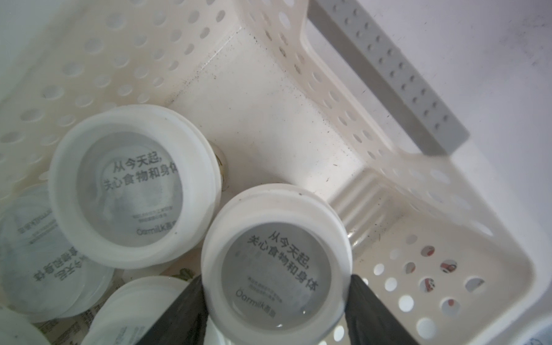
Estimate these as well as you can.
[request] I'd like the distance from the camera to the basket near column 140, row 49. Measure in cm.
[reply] About 11 centimeters
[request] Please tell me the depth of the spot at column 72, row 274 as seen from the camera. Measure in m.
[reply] About 0.12 meters
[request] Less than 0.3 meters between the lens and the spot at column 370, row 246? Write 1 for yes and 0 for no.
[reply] 1
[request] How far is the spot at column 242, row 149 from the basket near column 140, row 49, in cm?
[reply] About 8 centimeters
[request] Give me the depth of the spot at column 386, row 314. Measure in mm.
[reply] About 69 millimeters
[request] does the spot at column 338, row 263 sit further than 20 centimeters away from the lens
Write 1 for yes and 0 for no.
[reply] 0
